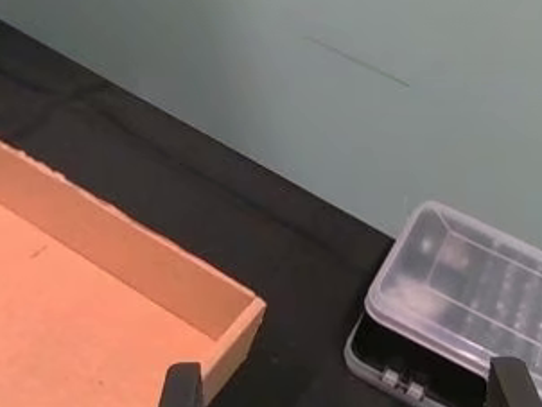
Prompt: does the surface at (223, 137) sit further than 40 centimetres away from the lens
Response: yes

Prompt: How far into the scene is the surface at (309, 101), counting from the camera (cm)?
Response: 73.1 centimetres

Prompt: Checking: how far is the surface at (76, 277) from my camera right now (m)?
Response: 0.351 metres

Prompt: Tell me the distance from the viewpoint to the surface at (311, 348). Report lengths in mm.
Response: 351 millimetres

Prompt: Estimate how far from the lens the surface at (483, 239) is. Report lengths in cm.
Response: 36.2 centimetres

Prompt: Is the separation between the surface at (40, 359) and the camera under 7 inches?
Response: no

